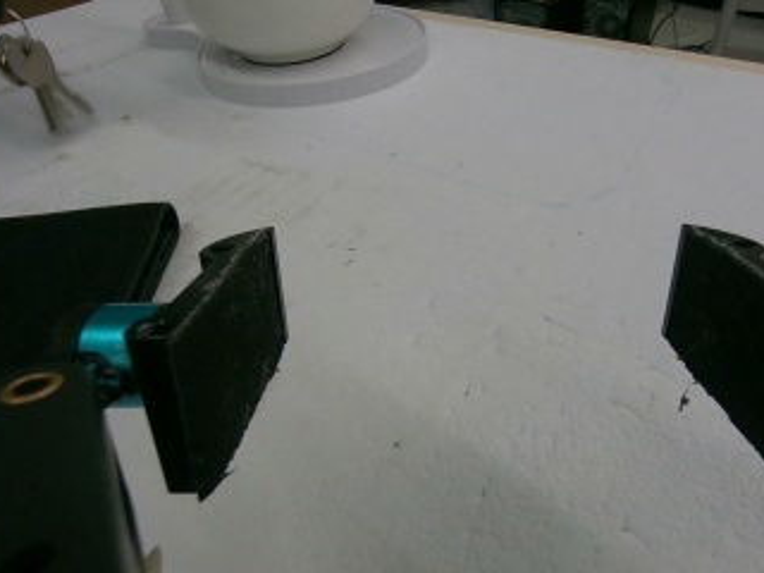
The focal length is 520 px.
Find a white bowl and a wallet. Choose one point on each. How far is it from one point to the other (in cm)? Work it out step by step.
White bowl: at (278, 29), depth ≈ 31.6 cm
Wallet: at (22, 268), depth ≈ 19.6 cm
Offset in the image plane ≈ 16.2 cm
Depth offset = 31.6 − 19.6 = 12.0 cm
Distance = √(offset in the image plane² + depth offset²) = √(16.2² + 12.0²) = 20.2 cm
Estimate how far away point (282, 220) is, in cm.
23.9
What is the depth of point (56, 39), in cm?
45.5
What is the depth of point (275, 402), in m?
0.167
